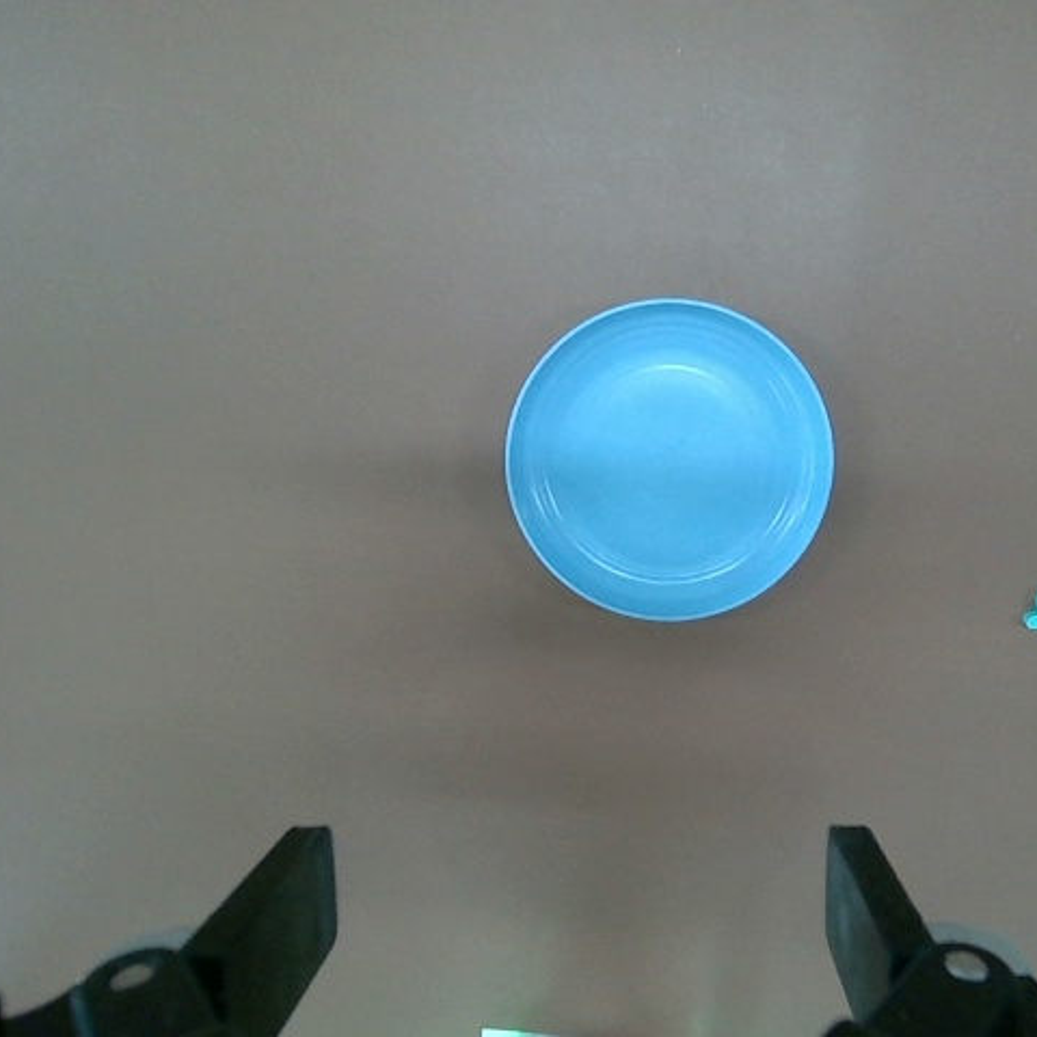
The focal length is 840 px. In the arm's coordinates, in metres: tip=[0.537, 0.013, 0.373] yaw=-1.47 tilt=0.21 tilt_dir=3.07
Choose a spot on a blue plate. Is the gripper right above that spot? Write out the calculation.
Blue plate: at (668, 463)
Going straight down, the gripper lands at: (639, 454)
Error right in the image ≈ 0.018 m
Error up in the image ≈ -0.005 m
Image right, in the arm's axes = (cos(yaw), sin(yaw)) = (cos(-1.47), sin(-1.47)) = (0.101, -0.995)
Image up, in the arm's axes = (-sin(yaw), cos(yaw)) = (0.995, 0.101)
Move = error right × image right + error up × image up = 0.018 × (0.101, -0.995) + (-0.005) × (0.995, 0.101) = (-0.003, -0.018) m
Goal = tip + move = (0.537, 0.013) + (-0.003, -0.018) = (0.534, -0.005) m
Distance to move = √((-0.003)² + (-0.018)²) = 0.018 m
Lined up (within 0.02 m)? 0.018 < 0.02, so yes
